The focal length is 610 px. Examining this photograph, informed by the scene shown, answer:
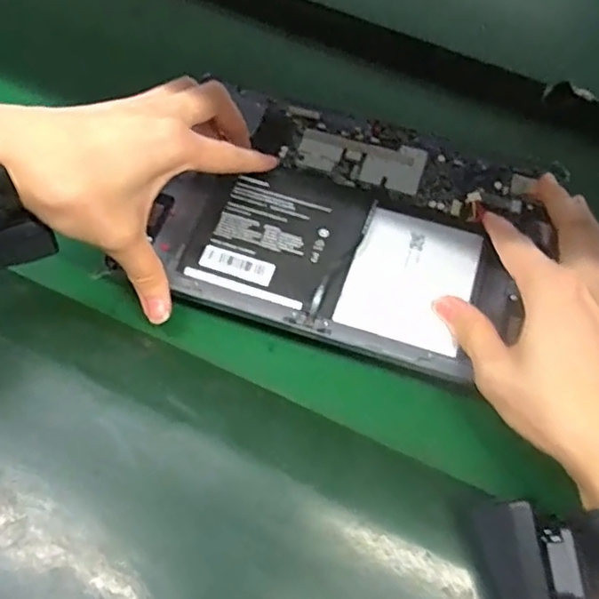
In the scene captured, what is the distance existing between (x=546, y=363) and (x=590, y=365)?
0.019m

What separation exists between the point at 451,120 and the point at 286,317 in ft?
0.893

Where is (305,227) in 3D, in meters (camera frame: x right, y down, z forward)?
(0.004, -0.045, 0.376)

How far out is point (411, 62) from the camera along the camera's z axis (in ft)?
1.690

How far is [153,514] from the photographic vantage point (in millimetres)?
307

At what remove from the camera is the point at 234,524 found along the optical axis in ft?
0.995

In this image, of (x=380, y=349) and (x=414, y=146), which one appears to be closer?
(x=380, y=349)

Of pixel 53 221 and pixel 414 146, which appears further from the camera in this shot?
pixel 414 146

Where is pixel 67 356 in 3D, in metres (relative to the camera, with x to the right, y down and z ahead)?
(-0.128, 0.032, 0.336)

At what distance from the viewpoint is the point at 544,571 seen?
267 millimetres

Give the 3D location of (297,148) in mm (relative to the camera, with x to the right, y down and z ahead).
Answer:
(-1, -100, 405)

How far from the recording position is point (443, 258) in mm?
370

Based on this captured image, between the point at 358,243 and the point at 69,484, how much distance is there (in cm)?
20.7

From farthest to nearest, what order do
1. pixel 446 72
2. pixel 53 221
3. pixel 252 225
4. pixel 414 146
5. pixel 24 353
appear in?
pixel 446 72
pixel 414 146
pixel 252 225
pixel 24 353
pixel 53 221

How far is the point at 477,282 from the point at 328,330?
0.318ft

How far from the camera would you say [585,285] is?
0.964ft

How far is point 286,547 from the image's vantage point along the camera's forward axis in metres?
0.296

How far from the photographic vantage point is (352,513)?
0.993 feet

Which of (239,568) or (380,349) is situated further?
(380,349)

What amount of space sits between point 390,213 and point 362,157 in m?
0.051

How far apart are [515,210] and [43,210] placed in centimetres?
27.8

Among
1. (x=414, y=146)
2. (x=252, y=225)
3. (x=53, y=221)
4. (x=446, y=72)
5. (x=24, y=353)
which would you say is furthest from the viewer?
(x=446, y=72)

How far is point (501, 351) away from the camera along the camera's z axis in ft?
0.994
